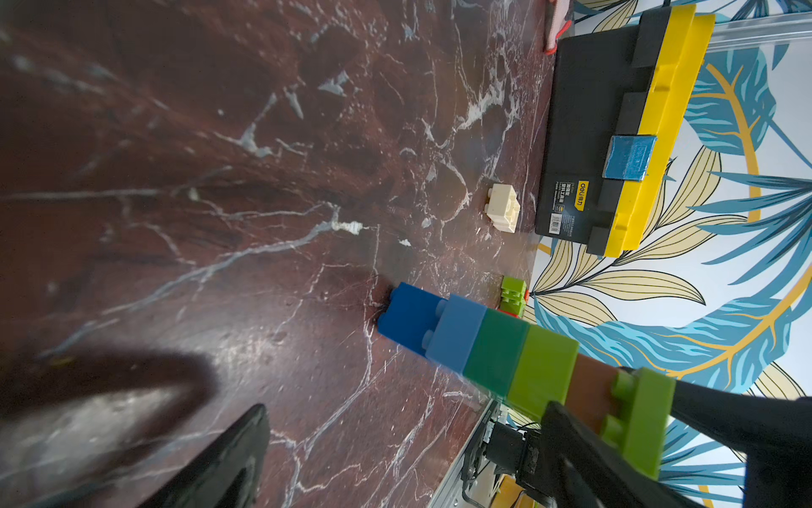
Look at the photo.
| gripper lateral delta to the green brick at x=492, y=364 (cm) | right 3.7 |
| gripper advance needed to reach the cream lego brick at x=503, y=207 (cm) | 21.8 |
| the cream lego brick at x=503, y=207 side relative to gripper (left/right) | right |
